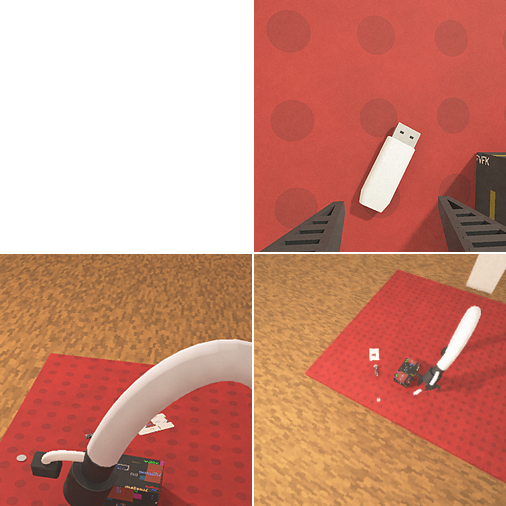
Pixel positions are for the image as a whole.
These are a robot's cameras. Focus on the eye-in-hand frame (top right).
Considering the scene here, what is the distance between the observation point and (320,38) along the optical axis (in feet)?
0.491

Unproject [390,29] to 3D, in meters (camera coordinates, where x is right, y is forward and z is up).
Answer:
(0.006, 0.158, 0.053)

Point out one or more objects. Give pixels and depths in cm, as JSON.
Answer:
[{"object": "plug", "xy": [389, 168], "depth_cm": 15.2}]

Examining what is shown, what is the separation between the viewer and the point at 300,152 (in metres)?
0.149

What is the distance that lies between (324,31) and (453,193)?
0.380 ft

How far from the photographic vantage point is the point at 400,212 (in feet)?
0.530

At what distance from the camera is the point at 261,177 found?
145 mm

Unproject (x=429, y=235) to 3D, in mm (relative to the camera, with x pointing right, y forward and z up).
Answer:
(29, 166, -64)

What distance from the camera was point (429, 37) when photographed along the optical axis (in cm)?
16.3

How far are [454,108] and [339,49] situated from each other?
0.239ft

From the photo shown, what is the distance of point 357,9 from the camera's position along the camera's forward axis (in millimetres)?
154

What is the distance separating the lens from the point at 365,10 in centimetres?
15.4

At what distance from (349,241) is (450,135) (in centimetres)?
8.2

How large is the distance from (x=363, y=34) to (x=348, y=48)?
0.011 metres

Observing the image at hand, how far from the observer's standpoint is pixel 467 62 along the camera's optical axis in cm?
16.9
